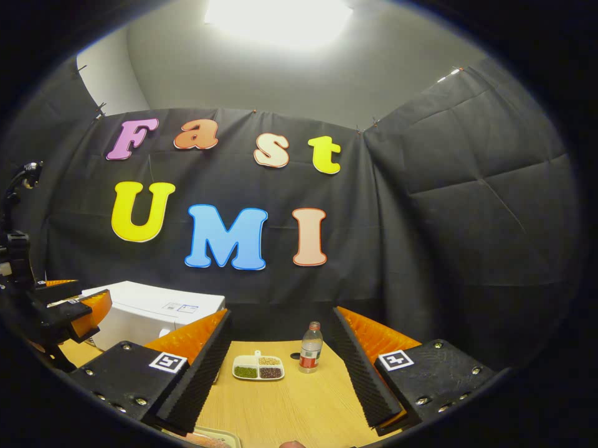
From the viewpoint of this photo, the surface at <147, 210> is seven hundred one millimetres away.
From the viewpoint of this photo, the surface at <339, 84> is one thousand five hundred seventy-four millimetres away.
From the viewpoint of this photo, the surface at <364, 126> is one thousand one hundred sixty-four millimetres away.
From the viewpoint of this photo, the surface at <263, 318> is seven hundred forty-seven millimetres away.
